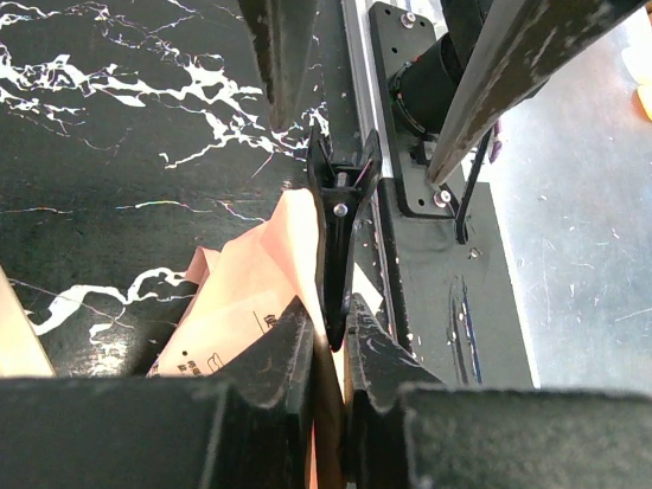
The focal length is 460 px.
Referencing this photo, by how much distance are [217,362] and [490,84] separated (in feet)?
0.406

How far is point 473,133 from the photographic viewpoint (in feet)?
0.394

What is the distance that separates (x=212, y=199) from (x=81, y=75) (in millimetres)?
105

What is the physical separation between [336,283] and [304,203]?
0.024 meters

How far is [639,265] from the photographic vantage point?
50.8 centimetres

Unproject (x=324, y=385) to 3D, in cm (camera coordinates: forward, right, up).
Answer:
(10.7, 0.0, -3.3)

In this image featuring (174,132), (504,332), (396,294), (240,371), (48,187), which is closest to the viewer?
(240,371)

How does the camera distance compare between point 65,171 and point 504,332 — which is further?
point 504,332

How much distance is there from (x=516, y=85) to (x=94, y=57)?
269 mm

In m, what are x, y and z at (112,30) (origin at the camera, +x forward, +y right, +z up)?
(0.292, -0.135, 0.136)

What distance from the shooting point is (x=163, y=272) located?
0.267 metres

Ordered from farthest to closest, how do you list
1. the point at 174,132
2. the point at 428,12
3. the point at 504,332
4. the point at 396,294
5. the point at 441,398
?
the point at 428,12 > the point at 504,332 > the point at 396,294 > the point at 174,132 > the point at 441,398

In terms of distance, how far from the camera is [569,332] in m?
0.418

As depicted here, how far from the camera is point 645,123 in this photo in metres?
0.618

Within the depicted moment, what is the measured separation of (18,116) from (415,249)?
0.889ft

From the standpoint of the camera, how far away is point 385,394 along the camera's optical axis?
0.238 ft

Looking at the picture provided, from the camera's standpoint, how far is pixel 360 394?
2.88 inches

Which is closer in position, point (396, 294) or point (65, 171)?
point (65, 171)

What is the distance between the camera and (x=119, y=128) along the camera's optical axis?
0.277 meters

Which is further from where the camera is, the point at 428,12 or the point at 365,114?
the point at 428,12

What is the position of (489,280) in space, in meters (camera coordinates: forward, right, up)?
(0.386, 0.137, -0.030)

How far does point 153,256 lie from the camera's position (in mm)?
267

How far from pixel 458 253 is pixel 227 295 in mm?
259
